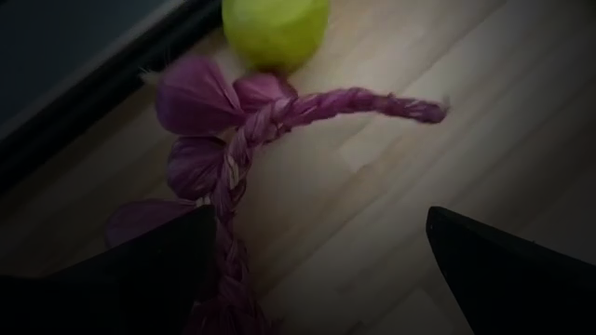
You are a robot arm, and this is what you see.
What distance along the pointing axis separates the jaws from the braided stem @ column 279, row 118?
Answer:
Around 7.7 cm to go.
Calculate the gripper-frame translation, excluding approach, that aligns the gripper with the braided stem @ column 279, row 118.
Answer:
Shift 2.2 cm left and 2.5 cm up.
